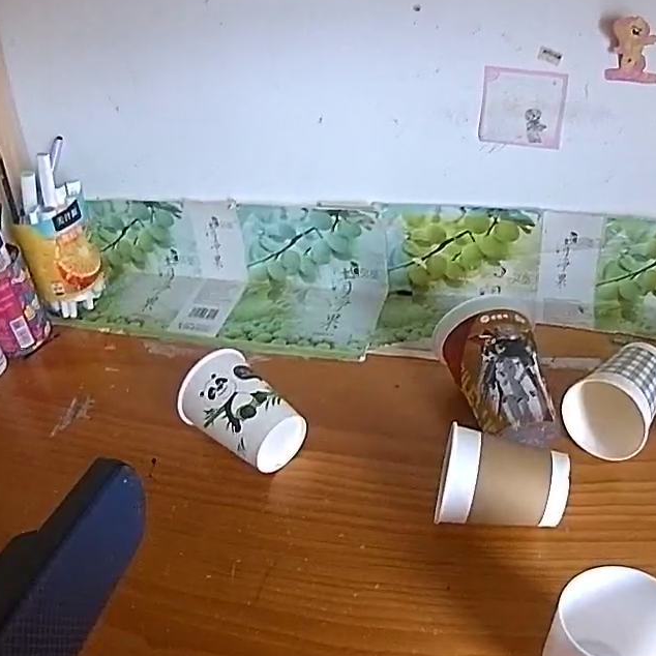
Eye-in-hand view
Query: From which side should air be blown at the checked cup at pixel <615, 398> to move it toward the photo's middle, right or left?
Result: right
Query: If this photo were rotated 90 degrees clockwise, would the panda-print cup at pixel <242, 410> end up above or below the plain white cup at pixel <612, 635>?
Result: above
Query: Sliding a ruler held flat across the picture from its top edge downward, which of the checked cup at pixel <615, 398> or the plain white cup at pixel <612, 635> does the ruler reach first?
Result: the checked cup
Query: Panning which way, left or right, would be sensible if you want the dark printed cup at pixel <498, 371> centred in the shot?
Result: right
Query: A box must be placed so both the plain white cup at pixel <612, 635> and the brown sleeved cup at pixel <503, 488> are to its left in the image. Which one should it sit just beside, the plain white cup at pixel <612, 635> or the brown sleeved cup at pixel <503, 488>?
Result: the plain white cup
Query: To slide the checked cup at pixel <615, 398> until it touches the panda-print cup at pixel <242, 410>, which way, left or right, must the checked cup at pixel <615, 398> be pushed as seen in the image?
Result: left
